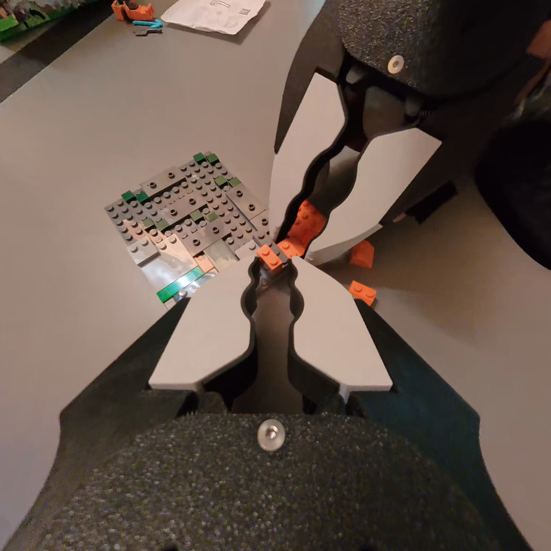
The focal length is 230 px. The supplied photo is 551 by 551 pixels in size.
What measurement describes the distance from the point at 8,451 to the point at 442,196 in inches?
12.06

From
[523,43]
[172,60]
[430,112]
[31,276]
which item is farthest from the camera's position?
[172,60]

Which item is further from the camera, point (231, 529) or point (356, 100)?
point (356, 100)

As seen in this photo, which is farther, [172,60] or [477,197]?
[172,60]

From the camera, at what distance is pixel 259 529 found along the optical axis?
0.123 feet

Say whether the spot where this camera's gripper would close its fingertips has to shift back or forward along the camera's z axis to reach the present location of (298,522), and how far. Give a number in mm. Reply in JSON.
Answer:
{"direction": "back", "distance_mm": 105}

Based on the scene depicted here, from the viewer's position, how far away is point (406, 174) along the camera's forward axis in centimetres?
10.6

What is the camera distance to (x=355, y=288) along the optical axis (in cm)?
14.7

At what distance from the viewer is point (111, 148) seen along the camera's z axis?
20.4 cm

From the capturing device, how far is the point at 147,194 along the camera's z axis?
0.587 ft

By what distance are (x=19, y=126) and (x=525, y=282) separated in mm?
436

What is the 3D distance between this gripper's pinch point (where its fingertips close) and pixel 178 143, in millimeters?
152

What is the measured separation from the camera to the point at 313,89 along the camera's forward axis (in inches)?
4.48

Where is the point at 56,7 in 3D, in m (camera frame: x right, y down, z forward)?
(-0.255, -0.313, 0.270)

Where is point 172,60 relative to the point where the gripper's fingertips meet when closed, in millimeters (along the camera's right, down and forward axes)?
(-111, -223, 106)

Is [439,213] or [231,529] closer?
[231,529]

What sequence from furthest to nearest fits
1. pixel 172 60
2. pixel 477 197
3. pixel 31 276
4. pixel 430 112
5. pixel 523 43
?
pixel 172 60 > pixel 477 197 > pixel 31 276 > pixel 430 112 > pixel 523 43

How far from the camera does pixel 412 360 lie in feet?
0.230

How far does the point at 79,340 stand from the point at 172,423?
0.139 m

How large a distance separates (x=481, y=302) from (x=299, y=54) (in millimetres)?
184

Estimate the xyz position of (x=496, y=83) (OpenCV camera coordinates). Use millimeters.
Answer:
(82, -71, 86)

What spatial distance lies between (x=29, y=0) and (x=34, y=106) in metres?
0.148

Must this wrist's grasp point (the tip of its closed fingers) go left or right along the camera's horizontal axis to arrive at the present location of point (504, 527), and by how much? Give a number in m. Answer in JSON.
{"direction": "right", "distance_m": 0.042}

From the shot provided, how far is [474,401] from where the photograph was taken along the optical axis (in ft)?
0.442

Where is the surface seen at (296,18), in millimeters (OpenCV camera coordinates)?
(25, -312, 281)

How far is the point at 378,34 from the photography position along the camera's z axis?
0.094m

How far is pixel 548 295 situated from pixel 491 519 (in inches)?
7.46
